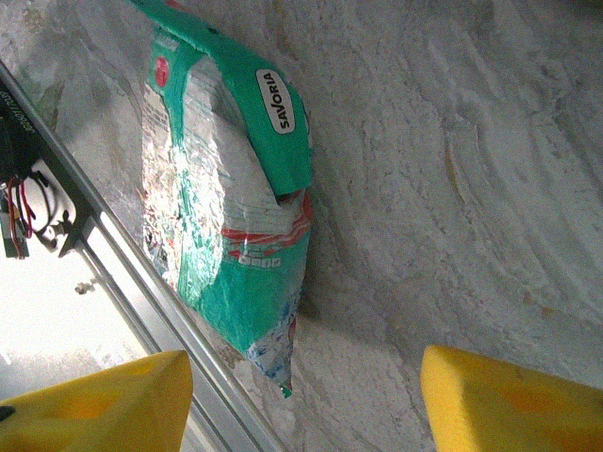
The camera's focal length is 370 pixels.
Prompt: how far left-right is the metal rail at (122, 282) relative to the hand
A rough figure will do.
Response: 135 mm left

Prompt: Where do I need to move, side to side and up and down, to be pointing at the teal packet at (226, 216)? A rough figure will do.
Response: 28 mm left; 19 mm up

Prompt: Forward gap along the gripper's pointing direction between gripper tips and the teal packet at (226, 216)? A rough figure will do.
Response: about 51 mm

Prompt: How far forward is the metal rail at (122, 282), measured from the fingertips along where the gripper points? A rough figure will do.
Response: about 160 mm

